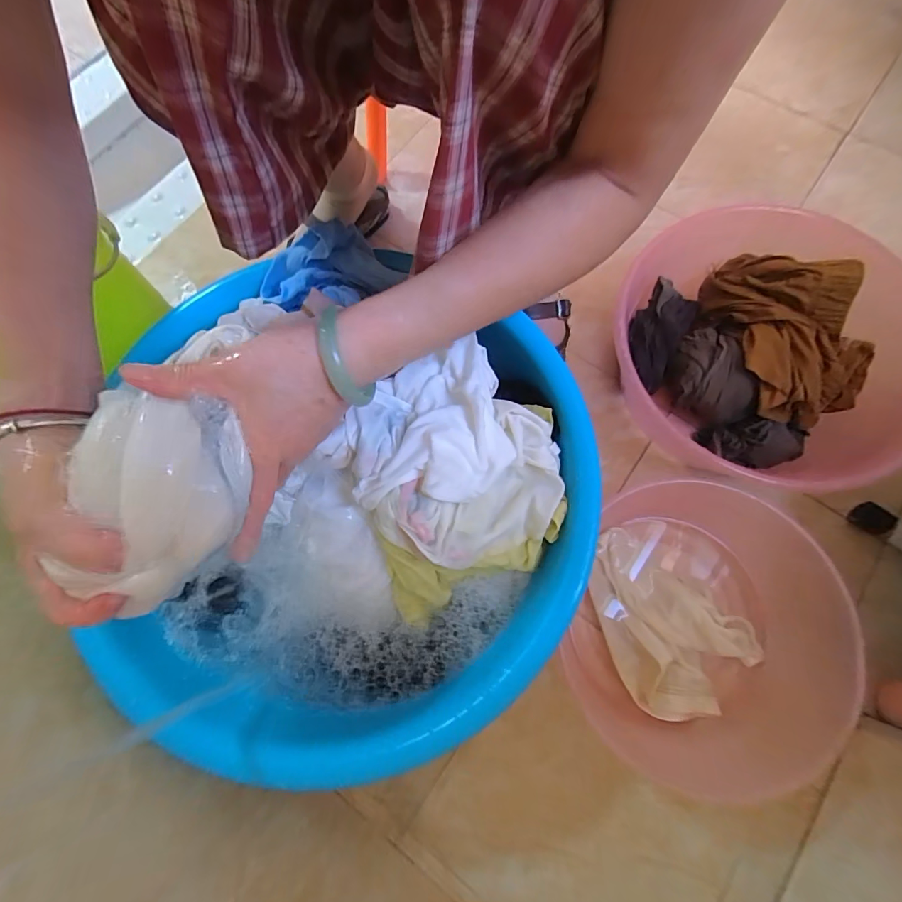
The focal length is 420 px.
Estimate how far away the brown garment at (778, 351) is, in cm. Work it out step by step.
Opposite edges: (698, 290), (860, 289)
Physical size: about 19.6 cm
Size in pixels = sqrt((860 - 698)^2 + (290 - 289)^2) = 162 px
Depth = focal length * physical size / size in pixels = 420 * 19.6 / 162 = 50.8 cm
